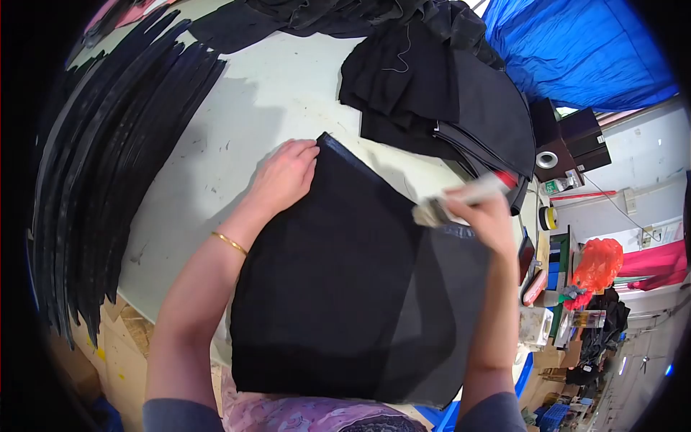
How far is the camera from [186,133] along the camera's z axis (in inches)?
10.96

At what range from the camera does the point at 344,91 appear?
1.352 feet

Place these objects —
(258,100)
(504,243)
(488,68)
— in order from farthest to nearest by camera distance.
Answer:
1. (488,68)
2. (258,100)
3. (504,243)

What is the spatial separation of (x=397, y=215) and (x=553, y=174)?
815mm

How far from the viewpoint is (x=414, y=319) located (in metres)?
0.373

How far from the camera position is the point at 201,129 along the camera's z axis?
293 mm

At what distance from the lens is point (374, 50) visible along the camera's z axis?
1.474ft

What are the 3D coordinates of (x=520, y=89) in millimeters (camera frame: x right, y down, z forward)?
(699, -587, 665)

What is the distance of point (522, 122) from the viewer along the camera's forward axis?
45.3 centimetres

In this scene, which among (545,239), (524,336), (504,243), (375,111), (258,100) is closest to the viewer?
(504,243)

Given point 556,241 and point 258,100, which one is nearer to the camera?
point 258,100

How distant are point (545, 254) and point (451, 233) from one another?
58.2 centimetres

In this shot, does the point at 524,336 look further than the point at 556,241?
No

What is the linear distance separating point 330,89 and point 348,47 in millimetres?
190

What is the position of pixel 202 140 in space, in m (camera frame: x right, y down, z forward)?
(-0.283, -0.140, 0.292)

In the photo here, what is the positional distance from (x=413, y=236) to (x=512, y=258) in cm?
19.6

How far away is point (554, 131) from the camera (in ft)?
1.749

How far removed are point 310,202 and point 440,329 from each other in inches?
13.57

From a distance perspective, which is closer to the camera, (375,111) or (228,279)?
(228,279)

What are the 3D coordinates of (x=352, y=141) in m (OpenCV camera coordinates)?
(-0.022, -0.153, 0.410)

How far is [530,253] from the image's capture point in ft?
1.937

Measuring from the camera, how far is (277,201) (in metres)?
0.296

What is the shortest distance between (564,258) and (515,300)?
68.7 cm
